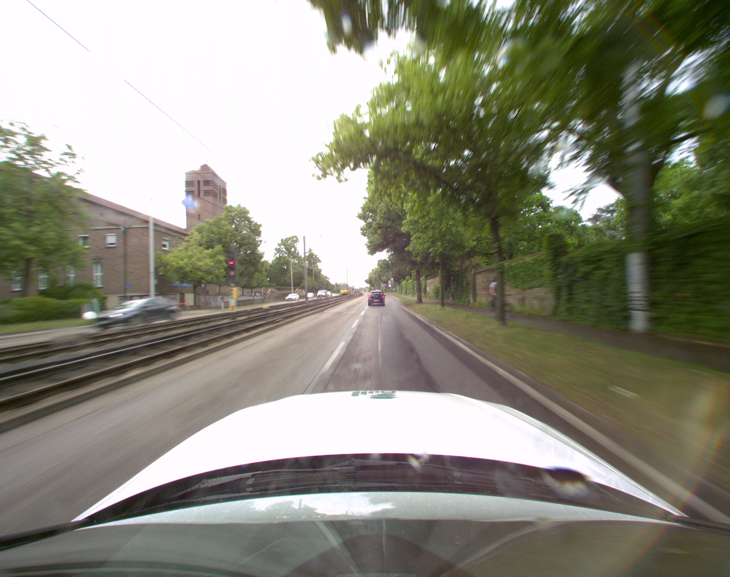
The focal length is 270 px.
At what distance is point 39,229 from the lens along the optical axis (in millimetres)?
19327

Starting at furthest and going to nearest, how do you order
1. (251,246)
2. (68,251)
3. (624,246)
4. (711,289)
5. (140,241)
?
1. (251,246)
2. (140,241)
3. (68,251)
4. (624,246)
5. (711,289)

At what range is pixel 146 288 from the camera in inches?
1213

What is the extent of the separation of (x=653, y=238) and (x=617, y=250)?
1.09 metres

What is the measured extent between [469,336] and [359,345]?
3.01 metres

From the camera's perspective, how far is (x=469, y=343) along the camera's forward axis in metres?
6.82

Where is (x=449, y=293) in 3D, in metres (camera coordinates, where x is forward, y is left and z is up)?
(24.95, -7.29, -0.61)

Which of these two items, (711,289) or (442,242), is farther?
(442,242)

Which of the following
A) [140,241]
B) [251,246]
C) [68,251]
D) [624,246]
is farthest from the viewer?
[251,246]

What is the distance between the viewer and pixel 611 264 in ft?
25.9

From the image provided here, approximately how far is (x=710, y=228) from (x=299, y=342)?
380 inches

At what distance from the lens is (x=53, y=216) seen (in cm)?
2075

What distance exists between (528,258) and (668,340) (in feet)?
22.1

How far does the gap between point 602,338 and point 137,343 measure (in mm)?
12758

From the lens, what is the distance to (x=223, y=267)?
4046 centimetres

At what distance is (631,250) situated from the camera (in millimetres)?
7072

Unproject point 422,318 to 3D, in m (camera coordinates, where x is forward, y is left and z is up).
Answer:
(13.36, -2.54, -1.51)

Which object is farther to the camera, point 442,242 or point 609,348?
point 442,242

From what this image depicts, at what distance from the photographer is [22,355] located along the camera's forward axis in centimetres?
663

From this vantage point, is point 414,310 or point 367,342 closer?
point 367,342

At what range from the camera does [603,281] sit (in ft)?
27.1

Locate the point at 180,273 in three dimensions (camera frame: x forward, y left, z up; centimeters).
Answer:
(2948, 2049, 138)

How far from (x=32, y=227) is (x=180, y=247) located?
454 inches
